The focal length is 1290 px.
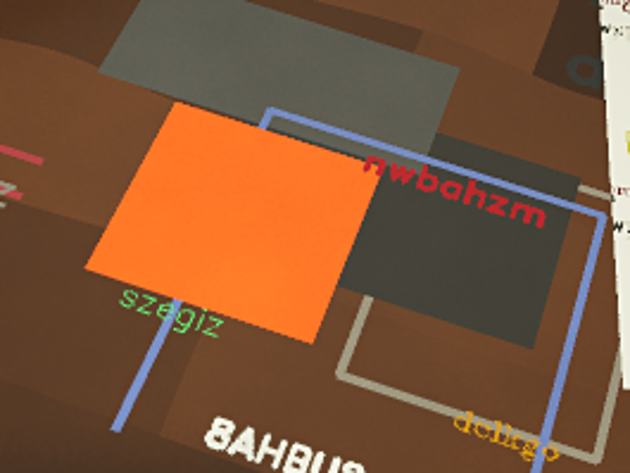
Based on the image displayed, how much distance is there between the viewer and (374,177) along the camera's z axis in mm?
280

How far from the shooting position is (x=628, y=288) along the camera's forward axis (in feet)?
0.877

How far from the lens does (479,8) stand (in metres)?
0.309

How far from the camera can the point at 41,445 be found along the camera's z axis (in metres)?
0.242

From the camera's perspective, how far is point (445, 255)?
270 mm

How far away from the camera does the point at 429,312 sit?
10.30 inches
